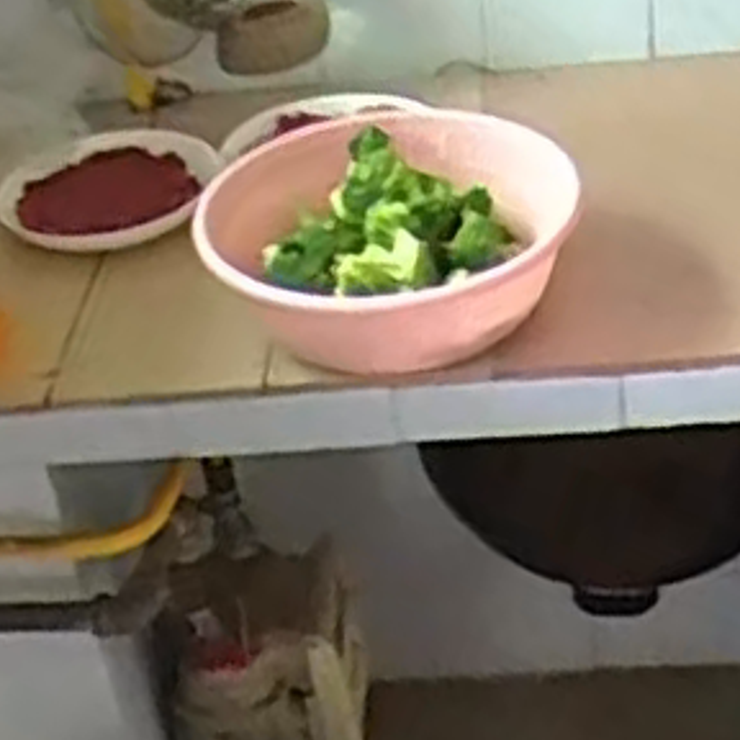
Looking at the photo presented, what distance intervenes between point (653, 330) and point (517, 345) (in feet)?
0.308

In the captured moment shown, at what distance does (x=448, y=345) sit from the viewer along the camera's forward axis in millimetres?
919

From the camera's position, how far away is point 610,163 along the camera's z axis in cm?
104.5

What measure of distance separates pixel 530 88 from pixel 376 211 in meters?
0.317

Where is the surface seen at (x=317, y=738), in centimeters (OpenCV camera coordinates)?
(-4.3, 31.0, 125.6)

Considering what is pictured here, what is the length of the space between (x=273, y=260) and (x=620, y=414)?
248 mm

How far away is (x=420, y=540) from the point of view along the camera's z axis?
5.176 ft

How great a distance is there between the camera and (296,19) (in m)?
1.172

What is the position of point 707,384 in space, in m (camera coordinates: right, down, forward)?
(0.219, 0.009, 0.940)

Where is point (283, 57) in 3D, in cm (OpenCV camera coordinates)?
(-7.0, -25.7, 120.7)

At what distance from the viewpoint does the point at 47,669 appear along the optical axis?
1.186m

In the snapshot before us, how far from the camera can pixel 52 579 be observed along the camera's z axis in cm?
106.6

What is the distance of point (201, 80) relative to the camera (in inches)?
48.67

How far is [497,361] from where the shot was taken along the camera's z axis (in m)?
0.936

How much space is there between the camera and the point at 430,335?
2.983 ft
